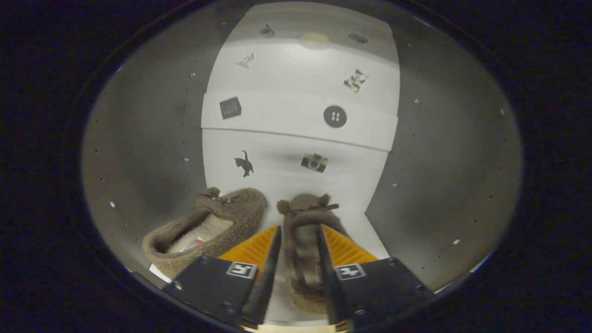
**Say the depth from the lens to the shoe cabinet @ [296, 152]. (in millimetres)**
240

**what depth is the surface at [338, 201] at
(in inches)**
11.0

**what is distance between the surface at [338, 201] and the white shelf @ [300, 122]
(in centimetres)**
17.8

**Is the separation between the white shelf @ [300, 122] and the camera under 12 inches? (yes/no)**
yes

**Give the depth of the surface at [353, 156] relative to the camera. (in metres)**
0.241

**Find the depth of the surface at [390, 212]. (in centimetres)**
20.8

